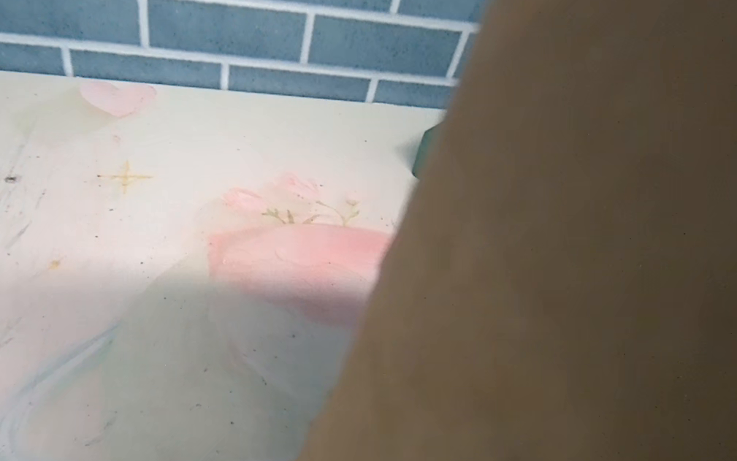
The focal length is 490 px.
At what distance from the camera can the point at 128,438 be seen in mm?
159

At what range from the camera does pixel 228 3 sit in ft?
1.263

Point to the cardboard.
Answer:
[686,318]

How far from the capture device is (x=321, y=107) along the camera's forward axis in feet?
1.286

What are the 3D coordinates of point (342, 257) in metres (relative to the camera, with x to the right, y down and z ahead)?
(-0.016, 0.015, 0.267)

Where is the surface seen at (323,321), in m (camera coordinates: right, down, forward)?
(-0.023, 0.041, 0.229)

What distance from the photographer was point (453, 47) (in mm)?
452

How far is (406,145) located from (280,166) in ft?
0.337

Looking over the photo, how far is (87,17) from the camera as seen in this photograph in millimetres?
362

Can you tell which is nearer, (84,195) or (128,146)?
(84,195)

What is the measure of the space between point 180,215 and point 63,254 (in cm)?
6.5

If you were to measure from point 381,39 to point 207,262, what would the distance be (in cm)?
26.4

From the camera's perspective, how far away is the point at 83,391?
0.549ft

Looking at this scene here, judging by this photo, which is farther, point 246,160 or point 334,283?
point 246,160

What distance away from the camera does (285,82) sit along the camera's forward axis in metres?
0.432

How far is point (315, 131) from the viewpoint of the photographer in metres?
0.363

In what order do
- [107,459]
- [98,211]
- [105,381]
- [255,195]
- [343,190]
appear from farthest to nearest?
[343,190] > [255,195] > [98,211] > [105,381] > [107,459]

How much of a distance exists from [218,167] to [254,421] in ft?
0.554
